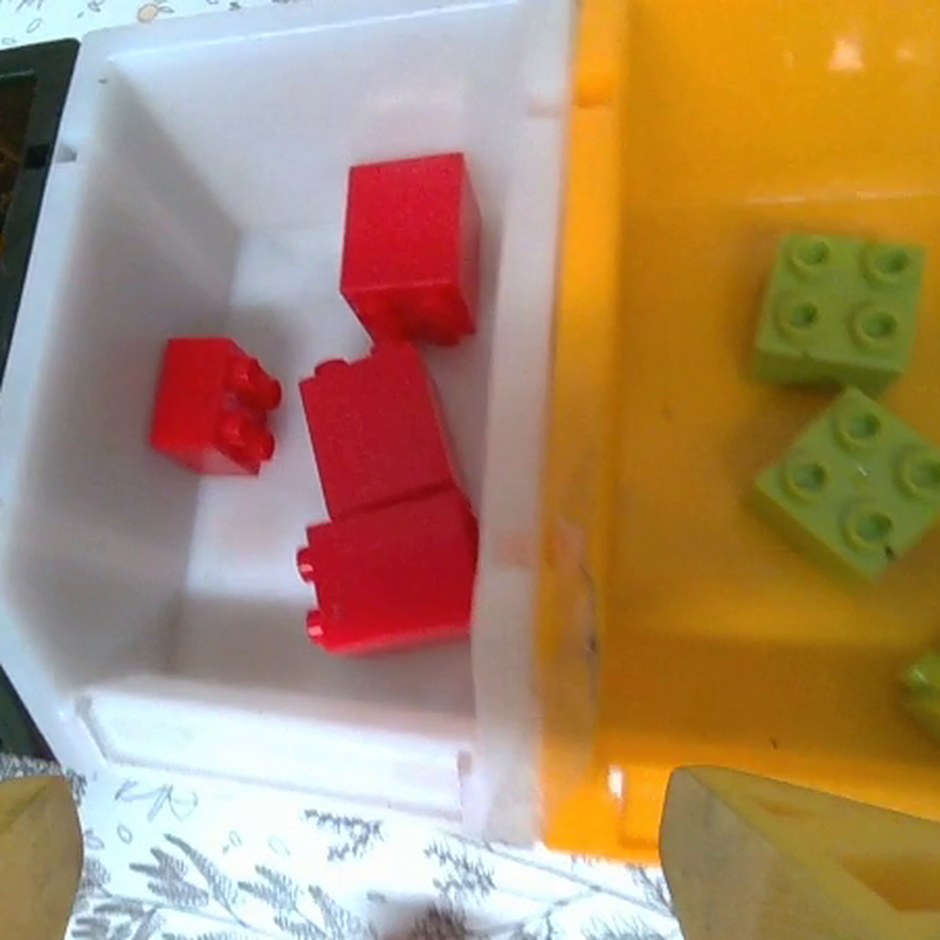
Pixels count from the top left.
If you cut out the green brick at (857, 490) and the red two-stud brick at (217, 397) and pasted them in a row reversing their left-to-right order, which would be leftmost, the green brick at (857, 490) or the red two-stud brick at (217, 397)?
the green brick
In pixel coordinates, is x of the red two-stud brick at (217, 397) minus x of the green brick at (857, 490) negative or positive?
negative
